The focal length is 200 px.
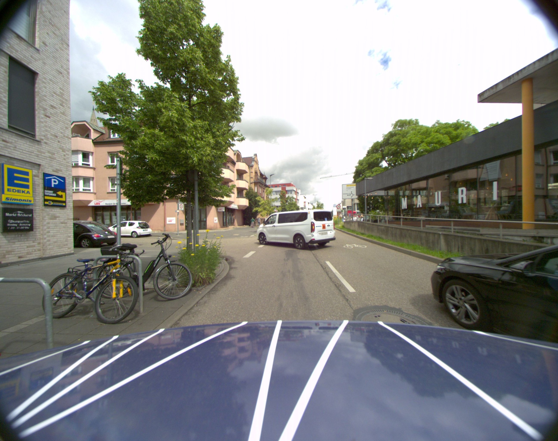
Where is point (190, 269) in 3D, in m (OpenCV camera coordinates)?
(-1.89, 0.98, 4.13)

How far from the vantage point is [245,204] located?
30.7 m

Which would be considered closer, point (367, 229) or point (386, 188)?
point (367, 229)

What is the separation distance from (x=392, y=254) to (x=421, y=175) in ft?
26.0

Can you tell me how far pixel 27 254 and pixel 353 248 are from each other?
13.1 metres

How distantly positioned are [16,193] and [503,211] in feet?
63.0

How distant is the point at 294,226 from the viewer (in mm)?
9925

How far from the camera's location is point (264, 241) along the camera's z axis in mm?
12050

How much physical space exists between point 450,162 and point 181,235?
69.3ft

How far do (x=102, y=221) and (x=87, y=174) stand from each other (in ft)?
16.9

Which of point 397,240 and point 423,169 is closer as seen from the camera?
point 397,240

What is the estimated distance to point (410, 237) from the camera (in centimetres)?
891

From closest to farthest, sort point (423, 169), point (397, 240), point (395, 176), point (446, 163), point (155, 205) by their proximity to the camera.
1. point (155, 205)
2. point (397, 240)
3. point (446, 163)
4. point (423, 169)
5. point (395, 176)

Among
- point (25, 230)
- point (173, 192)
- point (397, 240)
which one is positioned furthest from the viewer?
point (397, 240)

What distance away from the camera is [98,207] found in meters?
22.6

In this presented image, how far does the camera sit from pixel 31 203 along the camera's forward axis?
7027 millimetres

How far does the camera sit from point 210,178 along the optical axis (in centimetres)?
609

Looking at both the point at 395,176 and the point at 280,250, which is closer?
the point at 280,250

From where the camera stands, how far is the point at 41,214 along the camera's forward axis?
7.34 meters

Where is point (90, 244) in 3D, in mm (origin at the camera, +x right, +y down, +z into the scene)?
(-10598, 1195, 10972)

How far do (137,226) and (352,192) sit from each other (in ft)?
71.6

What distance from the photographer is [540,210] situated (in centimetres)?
788

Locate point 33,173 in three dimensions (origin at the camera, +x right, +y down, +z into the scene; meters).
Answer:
(-8.98, -1.80, 7.14)
